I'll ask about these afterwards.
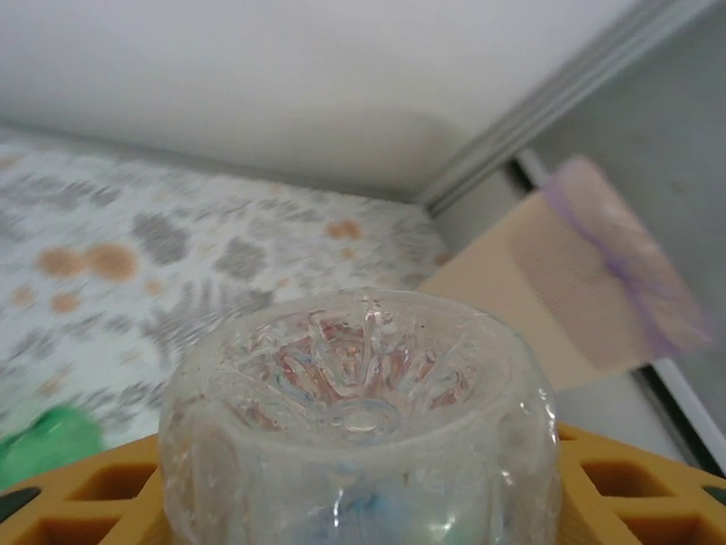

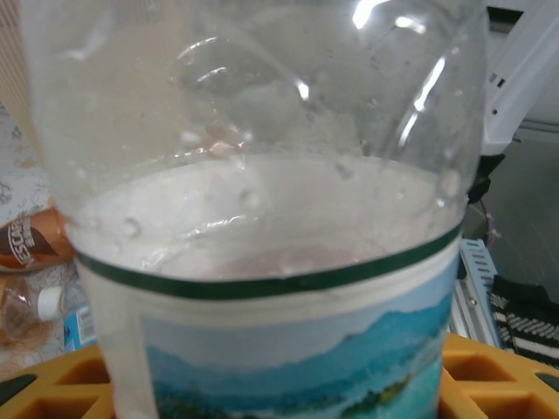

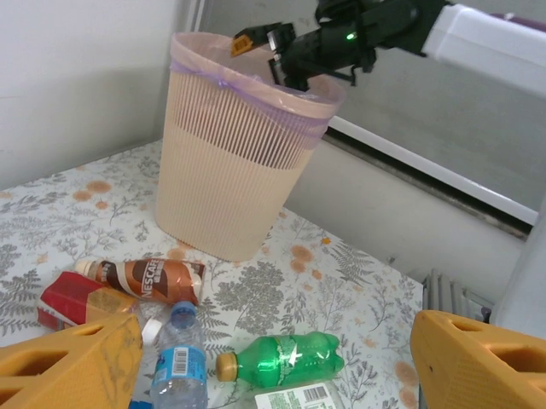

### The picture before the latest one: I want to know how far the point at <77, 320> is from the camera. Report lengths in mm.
274 millimeters or so.

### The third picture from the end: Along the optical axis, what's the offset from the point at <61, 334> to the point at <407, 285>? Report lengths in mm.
by 374 millimeters

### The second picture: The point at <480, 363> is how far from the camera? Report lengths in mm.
Around 77 millimeters.

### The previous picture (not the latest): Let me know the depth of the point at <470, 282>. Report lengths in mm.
It's 433 millimeters away.

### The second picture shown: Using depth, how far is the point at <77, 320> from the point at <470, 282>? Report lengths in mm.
Estimated: 437 millimeters.

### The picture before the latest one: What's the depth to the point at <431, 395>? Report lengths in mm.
The depth is 63 millimeters.

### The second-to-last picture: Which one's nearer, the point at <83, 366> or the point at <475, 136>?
Looks like the point at <83, 366>.

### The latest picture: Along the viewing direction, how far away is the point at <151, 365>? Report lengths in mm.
I'd estimate 389 millimeters.

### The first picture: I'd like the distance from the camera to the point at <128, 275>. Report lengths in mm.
The point at <128, 275> sits about 404 millimeters away.

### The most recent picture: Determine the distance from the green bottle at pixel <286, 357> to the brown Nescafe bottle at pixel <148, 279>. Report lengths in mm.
The distance is about 194 millimeters.

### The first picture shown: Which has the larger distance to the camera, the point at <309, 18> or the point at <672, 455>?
Probably the point at <672, 455>.

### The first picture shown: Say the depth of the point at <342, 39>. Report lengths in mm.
529 millimeters, roughly.

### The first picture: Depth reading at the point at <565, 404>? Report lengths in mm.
About 860 millimeters.

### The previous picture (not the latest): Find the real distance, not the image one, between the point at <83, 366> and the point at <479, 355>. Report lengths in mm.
They're about 89 millimeters apart.

